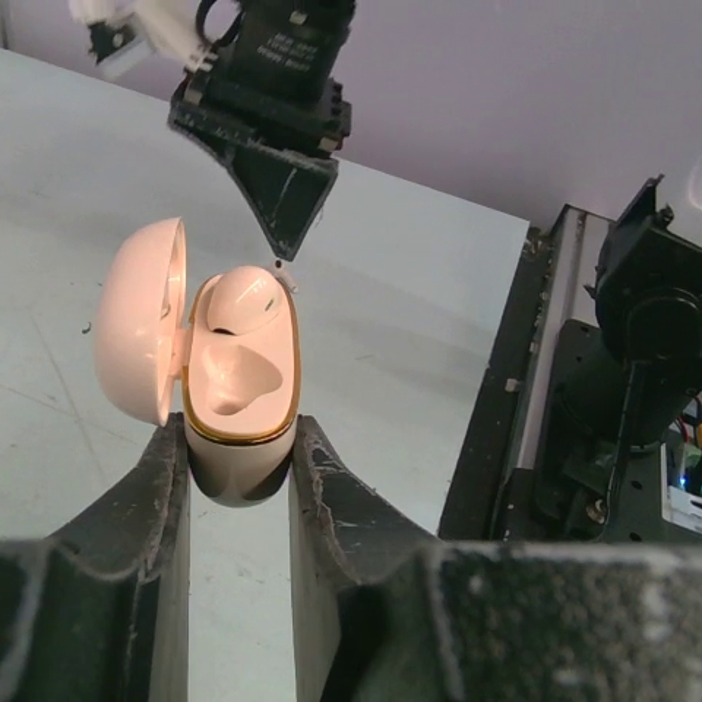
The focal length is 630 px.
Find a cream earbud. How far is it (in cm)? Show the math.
Pixel: (244, 306)
Endpoints: (211, 300), (282, 300)
Size in pixels = 282 − 211 = 71 px
Physical size ≈ 1.5 cm
Depth = focal length × physical size ÷ size in pixels = 630 × 1.5 ÷ 71 = 13.3 cm
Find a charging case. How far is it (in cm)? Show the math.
Pixel: (236, 369)
Endpoints: (113, 262), (293, 437)
Size in pixels = √((293 − 113)² + (437 − 262)²) = 251 px
Physical size ≈ 4.8 cm
Depth = focal length × physical size ÷ size in pixels = 630 × 4.8 ÷ 251 = 12.0 cm
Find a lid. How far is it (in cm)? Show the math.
Pixel: (138, 321)
Endpoints: (96, 317), (179, 322)
Size in pixels = √((179 − 96)² + (322 − 317)²) = 83 px
Physical size ≈ 1.6 cm
Depth = focal length × physical size ÷ size in pixels = 630 × 1.6 ÷ 83 = 12.1 cm
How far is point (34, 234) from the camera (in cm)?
49.0
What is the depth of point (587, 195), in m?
0.627
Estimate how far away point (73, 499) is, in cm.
32.4
